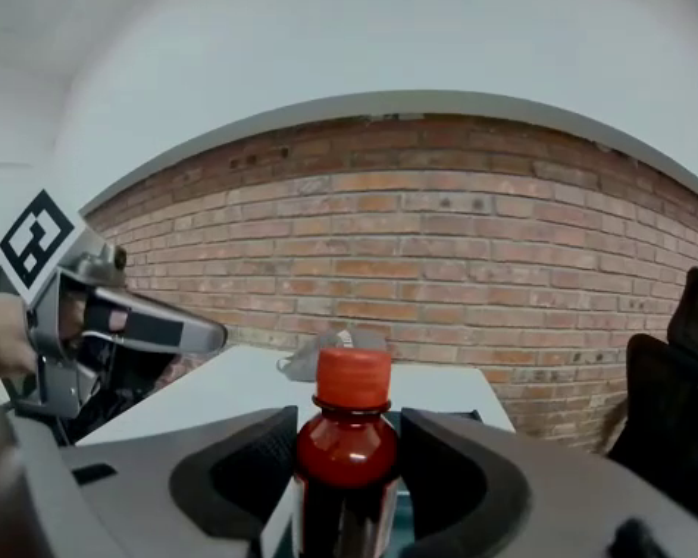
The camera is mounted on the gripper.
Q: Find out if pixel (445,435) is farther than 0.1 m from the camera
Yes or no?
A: No.
